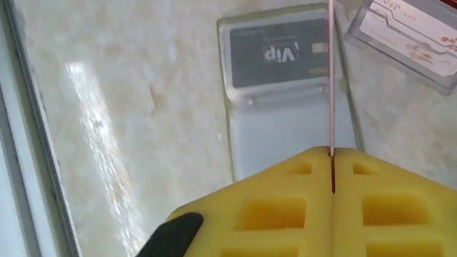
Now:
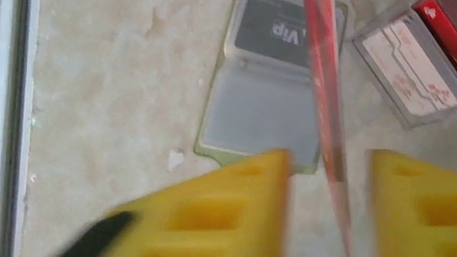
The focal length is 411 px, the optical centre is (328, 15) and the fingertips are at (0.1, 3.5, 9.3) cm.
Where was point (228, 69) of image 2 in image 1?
[238, 112]
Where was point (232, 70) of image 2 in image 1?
[243, 111]
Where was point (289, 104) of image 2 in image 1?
[312, 120]
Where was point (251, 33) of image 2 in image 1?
[246, 69]
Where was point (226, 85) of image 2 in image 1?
[243, 128]
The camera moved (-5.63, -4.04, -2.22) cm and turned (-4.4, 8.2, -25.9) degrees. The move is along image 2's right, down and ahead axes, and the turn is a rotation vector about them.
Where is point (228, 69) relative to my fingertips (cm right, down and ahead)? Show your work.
Match in image 1: (238, 112)
Lens distortion: small
Without the rotation = (238, 112) rotated by (4.4, -8.2, 25.9) degrees = (149, 20)
Disparity in x = 149 − 228 = -79 px
Pixels from centre = 149 − 328 = -179 px
Depth = (focal length × move right − pixels from centre × move ahead) ÷ disparity = (411 × (-5.63) − (-179) × (-2.22)) ÷ (-79) = (-2313.93 − 397.38) ÷ (-79) = -2711.31 ÷ (-79) = 34.3 cm
Right of the camera = (x − centre x) × depth ÷ focal length = (228 − 328) × 34.3 ÷ 411 = -8.3 cm
Down from the camera = (y − centre y) × depth ÷ focal length = (69 − 15) × 34.3 ÷ 411 = 4.5 cm
From the fingertips = (right, down, depth) − fingertips = (-8.3, 4.5, 34.3) − (0.1, 3.5, 9.3) = (-8.4, 1.0, 25.0) cm
Between the fingers? no
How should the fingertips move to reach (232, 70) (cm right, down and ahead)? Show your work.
Match in image 1: (243, 111)
Lens distortion: small
Without the rotation = (243, 111) rotated by (4.4, -8.2, 25.9) degrees = (154, 21)
Disparity in x = 154 − 232 = -78 px
Pixels from centre = 154 − 328 = -174 px
Depth = (focal length × move right − pixels from centre × move ahead) ÷ disparity = (411 × (-5.63) − (-174) × (-2.22)) ÷ (-78) = (-2313.93 − 386.28) ÷ (-78) = -2700.21 ÷ (-78) = 34.6 cm
Right of the camera = (x − centre x) × depth ÷ focal length = (232 − 328) × 34.6 ÷ 411 = -8.1 cm
Down from the camera = (y − centre y) × depth ÷ focal length = (70 − 15) × 34.6 ÷ 411 = 4.6 cm
From the fingertips = (right, down, depth) − fingertips = (-8.1, 4.6, 34.6) − (0.1, 3.5, 9.3) = (-8.2, 1.1, 25.3) cm
Between the fingers? no
